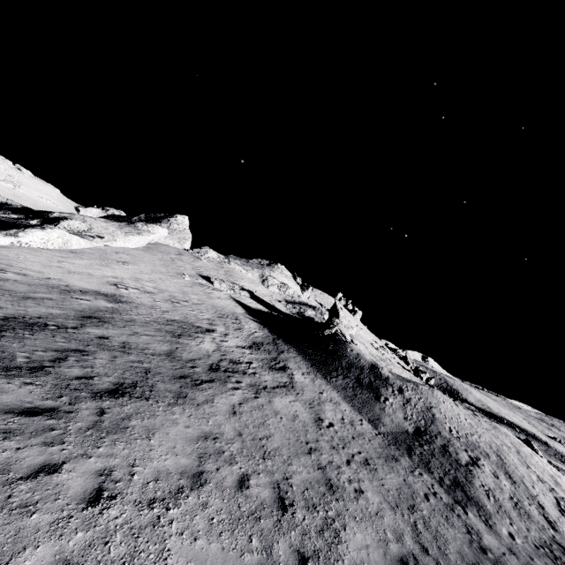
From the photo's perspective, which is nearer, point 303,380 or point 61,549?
point 61,549

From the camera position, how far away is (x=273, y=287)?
46406 millimetres

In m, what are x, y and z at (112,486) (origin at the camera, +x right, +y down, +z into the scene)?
(-3.21, 3.87, 5.34)

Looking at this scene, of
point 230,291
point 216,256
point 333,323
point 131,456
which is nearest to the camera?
point 131,456

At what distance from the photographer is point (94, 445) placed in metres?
6.16

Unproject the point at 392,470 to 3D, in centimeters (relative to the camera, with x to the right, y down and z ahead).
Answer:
(433, 740, 1114)

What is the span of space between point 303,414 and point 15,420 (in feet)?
33.5

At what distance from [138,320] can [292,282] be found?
128 ft

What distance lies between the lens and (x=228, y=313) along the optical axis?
86.7 ft

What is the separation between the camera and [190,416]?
357 inches

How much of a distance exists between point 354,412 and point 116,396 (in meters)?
12.3

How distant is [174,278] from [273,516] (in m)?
24.9

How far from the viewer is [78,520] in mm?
4488

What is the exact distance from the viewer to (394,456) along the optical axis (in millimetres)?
12438

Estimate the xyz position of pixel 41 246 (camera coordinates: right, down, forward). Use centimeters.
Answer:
(-1716, -255, 2016)

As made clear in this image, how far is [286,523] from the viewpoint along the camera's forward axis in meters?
6.35

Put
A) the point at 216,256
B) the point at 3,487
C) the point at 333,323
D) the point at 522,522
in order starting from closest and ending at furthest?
the point at 3,487
the point at 522,522
the point at 333,323
the point at 216,256

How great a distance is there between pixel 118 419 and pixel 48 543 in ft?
11.6

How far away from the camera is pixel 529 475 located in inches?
628

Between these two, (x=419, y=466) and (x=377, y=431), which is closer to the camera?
(x=419, y=466)

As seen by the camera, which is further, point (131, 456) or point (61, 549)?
point (131, 456)

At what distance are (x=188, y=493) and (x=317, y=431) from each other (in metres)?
7.06

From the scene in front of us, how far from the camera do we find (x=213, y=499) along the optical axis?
6.16 metres
